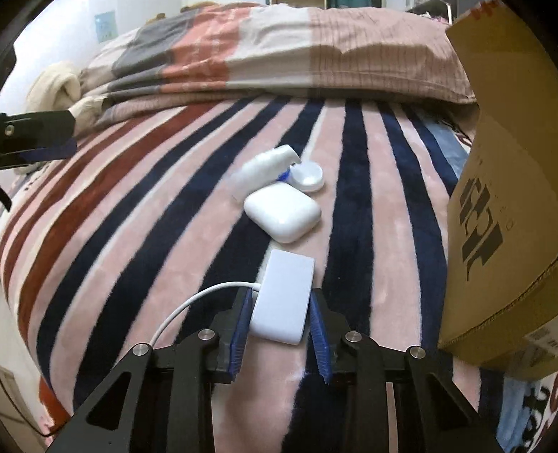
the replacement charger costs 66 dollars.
Q: What's the z-distance of the spot at (x=383, y=80) from the camera? Use metres.
A: 0.301 metres
Q: How much distance separates the camera from the spot at (x=280, y=263)? Use metres.
A: 0.123 metres
Q: Hey, which is nearer the camera, the spot at (x=451, y=189) or the spot at (x=335, y=397)?
A: the spot at (x=335, y=397)
Q: Compute the depth of the striped blanket located at (x=162, y=217) in camera coordinates. Use metres.
A: 0.169 metres
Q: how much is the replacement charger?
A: 66 dollars
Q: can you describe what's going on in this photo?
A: a dark gripper is reaching over a bed or similar soft surface, with a white object that has a thin cord between its fingers. a few more small white items lie just beyond it, and there's a cardboard box on the right. more folded or bunched fabric sits at the back.
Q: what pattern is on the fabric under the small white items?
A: stripes
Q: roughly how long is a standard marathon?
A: about 42 kilometres
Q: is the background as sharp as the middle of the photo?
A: no, it's a bit blurrier
